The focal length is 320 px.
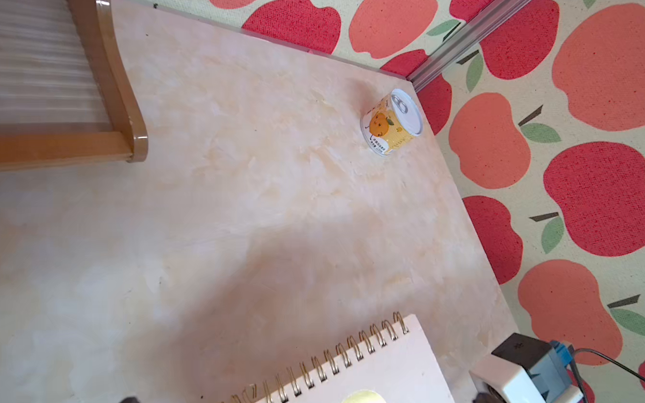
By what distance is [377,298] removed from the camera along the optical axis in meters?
0.396

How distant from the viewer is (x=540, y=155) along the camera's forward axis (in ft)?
2.115

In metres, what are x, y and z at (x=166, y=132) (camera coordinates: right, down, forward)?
(-0.147, -0.060, 0.297)

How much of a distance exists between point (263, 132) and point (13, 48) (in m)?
0.221

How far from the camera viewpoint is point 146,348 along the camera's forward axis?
217mm

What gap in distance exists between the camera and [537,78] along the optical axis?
642 mm

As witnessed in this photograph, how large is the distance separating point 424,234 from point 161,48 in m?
0.429

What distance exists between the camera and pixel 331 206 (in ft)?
1.338

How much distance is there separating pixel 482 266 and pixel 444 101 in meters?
0.357

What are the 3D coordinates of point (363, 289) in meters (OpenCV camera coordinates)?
(0.049, 0.101, 0.387)

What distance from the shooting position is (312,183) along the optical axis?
0.401 m

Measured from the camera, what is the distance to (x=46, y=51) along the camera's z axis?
25.4 cm

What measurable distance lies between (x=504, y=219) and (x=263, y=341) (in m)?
0.603

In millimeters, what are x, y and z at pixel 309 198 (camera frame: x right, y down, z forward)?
(-17, -2, 388)

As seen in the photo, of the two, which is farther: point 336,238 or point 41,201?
point 336,238

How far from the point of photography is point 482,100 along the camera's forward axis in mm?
709

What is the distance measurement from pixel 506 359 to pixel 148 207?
29.1cm

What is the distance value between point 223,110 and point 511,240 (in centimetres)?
62.1

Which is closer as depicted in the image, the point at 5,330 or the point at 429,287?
the point at 5,330

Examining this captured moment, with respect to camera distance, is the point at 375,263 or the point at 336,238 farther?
the point at 375,263

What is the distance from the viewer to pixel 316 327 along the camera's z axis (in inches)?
12.58

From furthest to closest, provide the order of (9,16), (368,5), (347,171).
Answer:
(368,5) → (347,171) → (9,16)

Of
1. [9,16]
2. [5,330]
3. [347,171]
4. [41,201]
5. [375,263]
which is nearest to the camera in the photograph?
[5,330]
